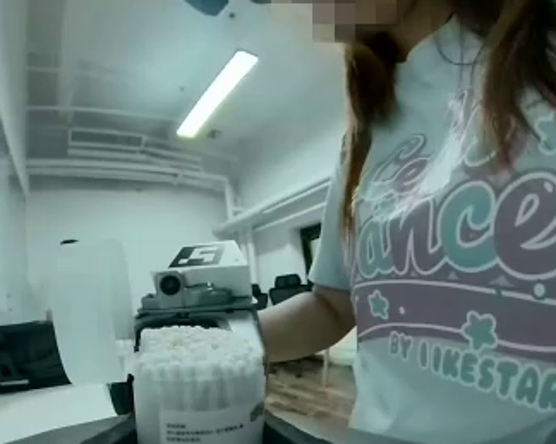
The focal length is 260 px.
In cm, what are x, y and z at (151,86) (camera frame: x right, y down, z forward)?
(-130.5, -161.9, 267.2)

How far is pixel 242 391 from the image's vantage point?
6.1cm

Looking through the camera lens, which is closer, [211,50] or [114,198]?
[211,50]

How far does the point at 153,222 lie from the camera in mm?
3393

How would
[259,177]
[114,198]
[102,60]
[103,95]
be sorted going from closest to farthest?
[102,60]
[103,95]
[114,198]
[259,177]

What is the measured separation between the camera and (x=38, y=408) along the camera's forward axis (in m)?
0.33

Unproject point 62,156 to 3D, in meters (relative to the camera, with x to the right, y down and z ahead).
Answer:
(-2.460, -0.946, 2.451)

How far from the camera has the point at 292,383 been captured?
2.41m

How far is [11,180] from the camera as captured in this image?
1.52m

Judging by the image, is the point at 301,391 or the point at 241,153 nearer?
the point at 301,391

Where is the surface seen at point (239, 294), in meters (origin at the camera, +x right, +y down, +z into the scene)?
(-0.033, 0.065, 0.229)

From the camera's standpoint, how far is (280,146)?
3695 mm

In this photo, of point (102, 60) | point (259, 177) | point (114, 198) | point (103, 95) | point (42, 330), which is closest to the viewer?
point (42, 330)

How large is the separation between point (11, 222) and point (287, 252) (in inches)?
131.93

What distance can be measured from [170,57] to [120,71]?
1.752ft

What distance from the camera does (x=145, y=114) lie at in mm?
2697

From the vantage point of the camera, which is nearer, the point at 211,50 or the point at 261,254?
the point at 211,50

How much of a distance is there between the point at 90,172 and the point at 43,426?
3.25 meters

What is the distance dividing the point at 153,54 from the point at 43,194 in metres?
2.11

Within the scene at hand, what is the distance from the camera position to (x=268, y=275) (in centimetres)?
395.6

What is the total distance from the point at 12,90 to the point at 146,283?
262.3cm

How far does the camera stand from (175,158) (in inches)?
137.24

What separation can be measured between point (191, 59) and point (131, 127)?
1195mm
